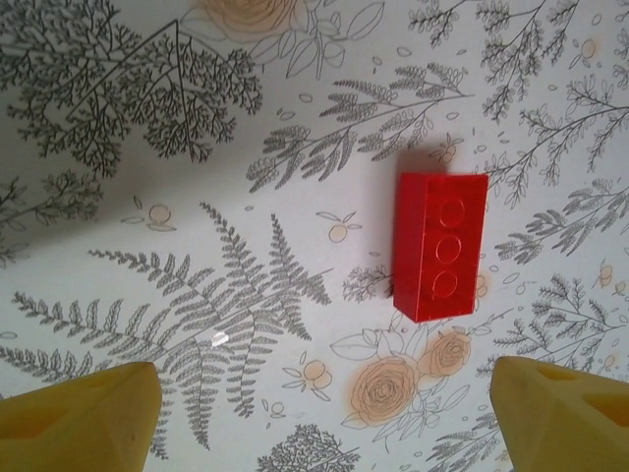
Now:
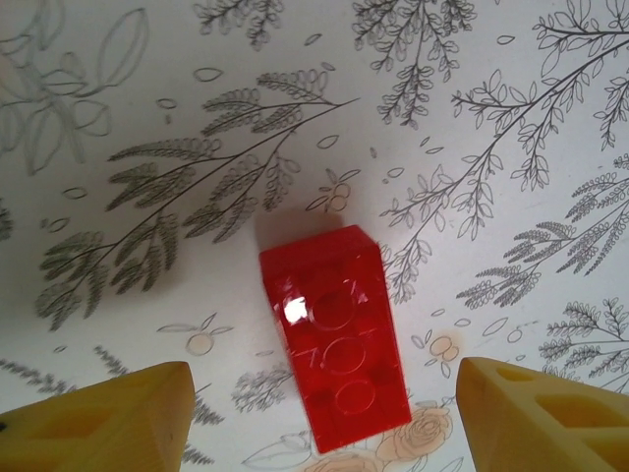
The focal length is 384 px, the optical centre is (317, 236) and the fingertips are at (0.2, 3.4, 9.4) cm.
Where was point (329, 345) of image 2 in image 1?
[443, 238]
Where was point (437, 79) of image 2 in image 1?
[515, 98]
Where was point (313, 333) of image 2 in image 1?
[435, 226]
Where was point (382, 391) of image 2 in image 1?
[461, 284]
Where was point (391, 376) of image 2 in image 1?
[469, 274]
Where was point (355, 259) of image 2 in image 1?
[472, 181]
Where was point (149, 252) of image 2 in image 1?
[332, 153]
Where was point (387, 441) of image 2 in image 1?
[427, 354]
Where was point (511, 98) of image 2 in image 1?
[548, 123]
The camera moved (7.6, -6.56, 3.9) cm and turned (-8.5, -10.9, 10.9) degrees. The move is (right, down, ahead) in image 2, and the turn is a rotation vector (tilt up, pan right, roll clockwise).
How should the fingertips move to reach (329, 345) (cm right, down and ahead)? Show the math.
Same point in image 1: (443, 238)
Lens distortion: small
Corrected for the turn = (443, 238) rotated by (8.5, 10.9, -10.9) degrees = (525, 145)
Parallax in y = 145 − 345 = -200 px
Pixels from centre = 145 − 236 = -91 px
Depth = (focal length × move down − pixels from centre × move ahead) ÷ parallax = (384 × (-6.56) − (-91) × 3.9) ÷ (-200) = (-2519.04 − (-354.9)) ÷ (-200) = -2164.14 ÷ (-200) = 10.8 cm
Right of the camera = (x − centre x) × depth ÷ focal length = (329 − 317) × 10.8 ÷ 384 = 0.3 cm
Down from the camera = (y − centre y) × depth ÷ focal length = (345 − 236) × 10.8 ÷ 384 = 3.1 cm
Offset = (right, down, depth) − fingertips = (0.3, 3.1, 10.8) − (0.2, 3.4, 9.4) = (0.1, -0.3, 1.4) cm
Between the fingers? maybe
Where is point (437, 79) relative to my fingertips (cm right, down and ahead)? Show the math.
Same point in image 1: (515, 98)
Lens distortion: small
Corrected for the turn = (515, 98) rotated by (8.5, 10.9, -10.9) degrees = (597, -46)
Parallax in x = 597 − 437 = 160 px
Pixels from centre = 597 − 317 = 280 px
Depth = (focal length × move right − pixels from centre × move ahead) ÷ parallax = (384 × 7.6 − 280 × 3.9) ÷ 160 = (2918.4 − 1092) ÷ 160 = 1826.4 ÷ 160 = 11.4 cm
Right of the camera = (x − centre x) × depth ÷ focal length = (437 − 317) × 11.4 ÷ 384 = 3.6 cm
Down from the camera = (y − centre y) × depth ÷ focal length = (79 − 236) × 11.4 ÷ 384 = -4.7 cm
Offset = (right, down, depth) − fingertips = (3.6, -4.7, 11.4) − (0.2, 3.4, 9.4) = (3.4, -8.1, 2.0) cm
Between the fingers? no
